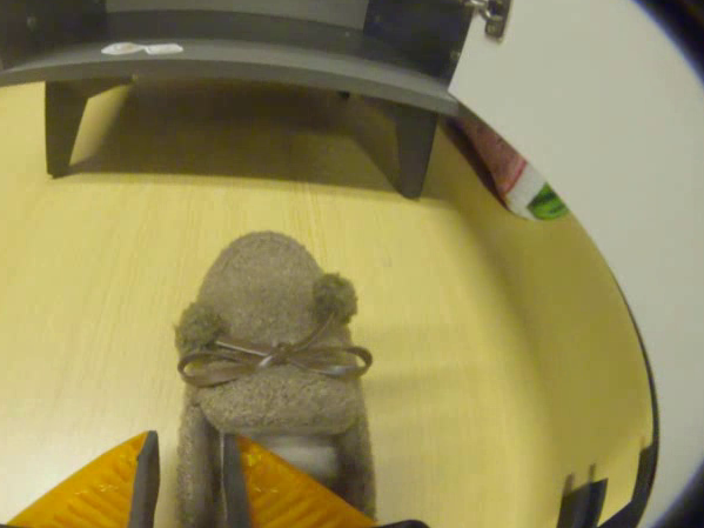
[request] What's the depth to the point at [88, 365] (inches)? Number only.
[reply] 7
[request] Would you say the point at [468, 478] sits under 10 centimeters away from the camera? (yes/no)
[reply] No.
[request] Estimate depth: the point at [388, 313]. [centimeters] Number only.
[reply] 28
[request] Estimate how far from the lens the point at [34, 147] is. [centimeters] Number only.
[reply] 28
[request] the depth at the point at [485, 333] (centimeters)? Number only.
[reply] 31
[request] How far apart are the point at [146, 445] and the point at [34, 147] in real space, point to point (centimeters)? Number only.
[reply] 37
